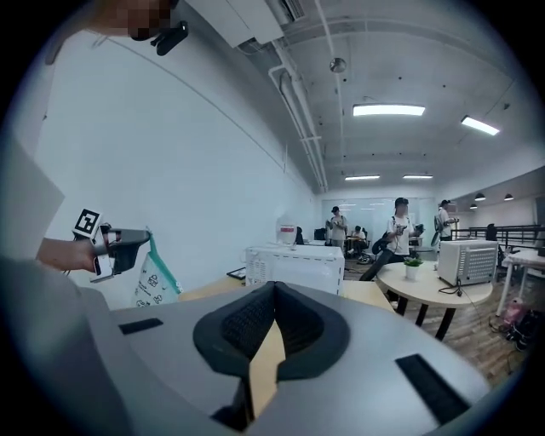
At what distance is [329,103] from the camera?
6.745 ft

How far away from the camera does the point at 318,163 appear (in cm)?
326.0

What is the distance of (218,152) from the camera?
37.62 inches

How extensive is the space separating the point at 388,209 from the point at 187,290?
620.4 centimetres

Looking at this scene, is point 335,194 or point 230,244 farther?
point 335,194

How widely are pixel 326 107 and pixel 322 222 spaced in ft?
13.554

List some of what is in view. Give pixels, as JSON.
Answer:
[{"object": "pouch", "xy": [153, 277]}]

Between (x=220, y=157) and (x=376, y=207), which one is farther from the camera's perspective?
(x=376, y=207)

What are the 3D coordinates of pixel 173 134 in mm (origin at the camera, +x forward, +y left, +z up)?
(600, 634, 530)

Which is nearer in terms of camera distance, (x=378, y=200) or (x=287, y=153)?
(x=287, y=153)

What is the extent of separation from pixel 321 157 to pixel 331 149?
1.618 m

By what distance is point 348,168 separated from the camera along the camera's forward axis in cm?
470.1

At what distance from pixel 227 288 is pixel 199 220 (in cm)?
48.9

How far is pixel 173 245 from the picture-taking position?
647 millimetres

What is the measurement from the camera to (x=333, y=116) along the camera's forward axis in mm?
2408

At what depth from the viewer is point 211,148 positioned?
890 mm

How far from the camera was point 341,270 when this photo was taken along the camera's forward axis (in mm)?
430

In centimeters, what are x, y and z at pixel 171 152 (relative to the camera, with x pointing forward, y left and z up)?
(61.3, 62.7, 40.5)
